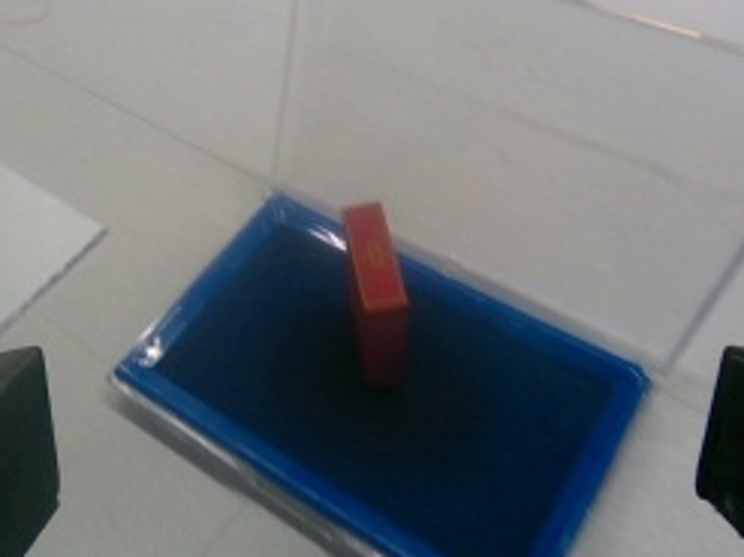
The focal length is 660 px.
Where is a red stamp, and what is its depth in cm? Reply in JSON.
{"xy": [375, 290], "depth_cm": 15.4}
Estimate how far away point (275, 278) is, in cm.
21.0
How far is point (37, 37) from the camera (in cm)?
31.4
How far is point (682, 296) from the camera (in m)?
0.21
